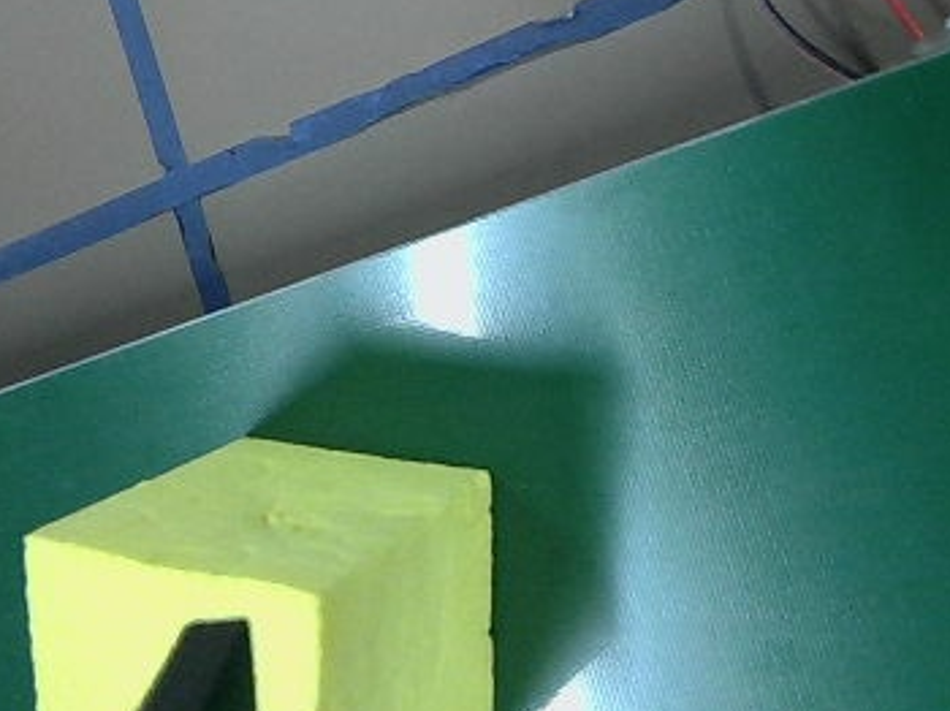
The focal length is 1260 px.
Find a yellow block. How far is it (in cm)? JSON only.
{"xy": [348, 557], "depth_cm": 20.6}
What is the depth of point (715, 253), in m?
0.227
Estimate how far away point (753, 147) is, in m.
0.223
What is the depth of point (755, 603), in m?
0.228
